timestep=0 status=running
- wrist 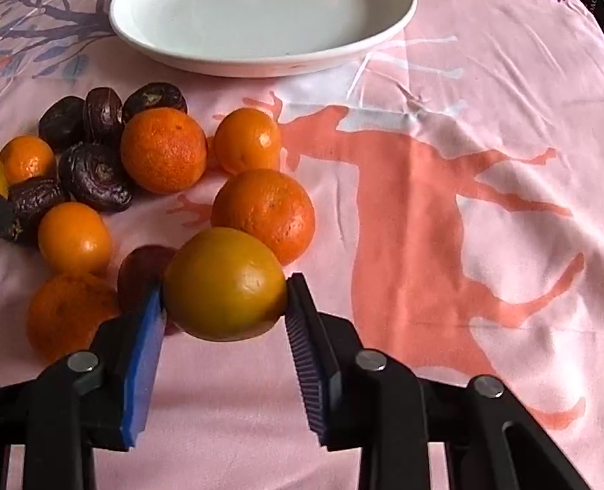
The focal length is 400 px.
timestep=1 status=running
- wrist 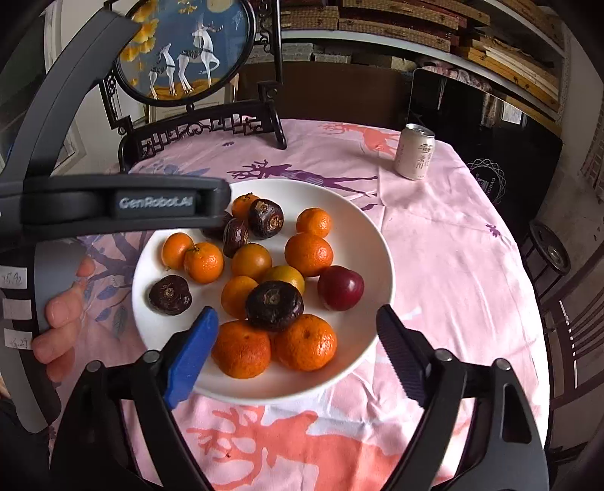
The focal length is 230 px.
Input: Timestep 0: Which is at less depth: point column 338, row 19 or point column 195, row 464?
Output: point column 195, row 464
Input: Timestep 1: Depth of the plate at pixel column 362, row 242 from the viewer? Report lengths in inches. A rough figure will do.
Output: 9
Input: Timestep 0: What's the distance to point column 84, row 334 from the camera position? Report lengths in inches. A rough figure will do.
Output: 5
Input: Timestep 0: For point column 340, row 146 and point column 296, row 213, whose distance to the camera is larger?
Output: point column 340, row 146
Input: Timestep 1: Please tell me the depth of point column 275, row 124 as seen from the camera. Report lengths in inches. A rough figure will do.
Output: 17
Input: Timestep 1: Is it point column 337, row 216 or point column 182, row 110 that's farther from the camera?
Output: point column 182, row 110
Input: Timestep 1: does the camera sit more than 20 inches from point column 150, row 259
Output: No.
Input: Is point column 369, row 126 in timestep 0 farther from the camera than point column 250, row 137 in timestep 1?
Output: No.
